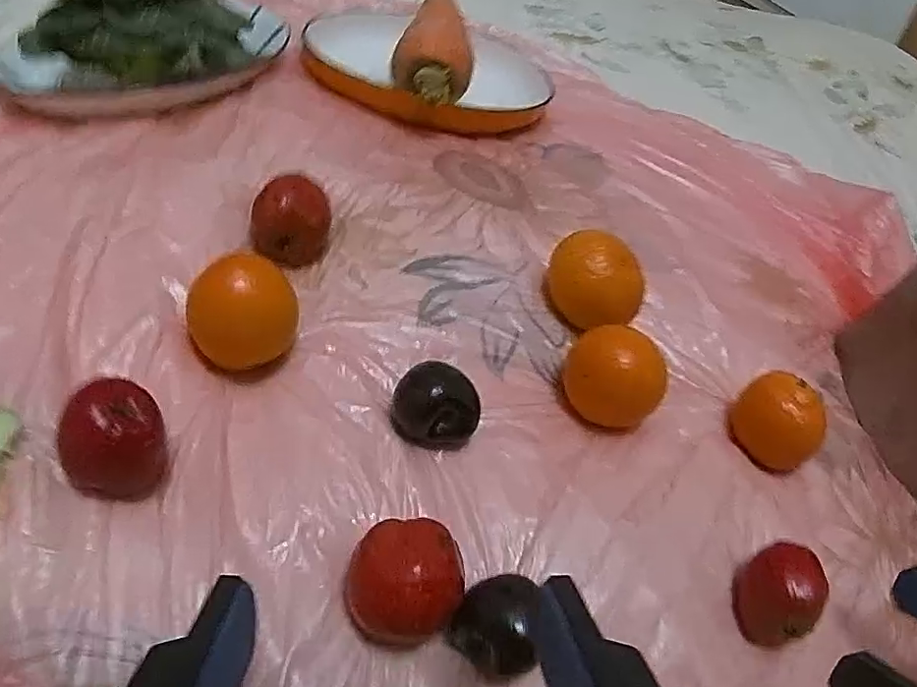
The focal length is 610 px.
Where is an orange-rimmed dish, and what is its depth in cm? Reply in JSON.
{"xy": [509, 99], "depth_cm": 34.1}
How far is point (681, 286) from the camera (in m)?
0.28
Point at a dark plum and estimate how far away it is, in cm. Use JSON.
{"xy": [493, 624], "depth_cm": 15.3}
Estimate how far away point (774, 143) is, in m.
0.50
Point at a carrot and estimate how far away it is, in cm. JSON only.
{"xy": [434, 45], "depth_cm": 29.0}
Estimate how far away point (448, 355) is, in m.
0.22
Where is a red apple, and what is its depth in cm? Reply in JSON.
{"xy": [405, 581], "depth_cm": 14.6}
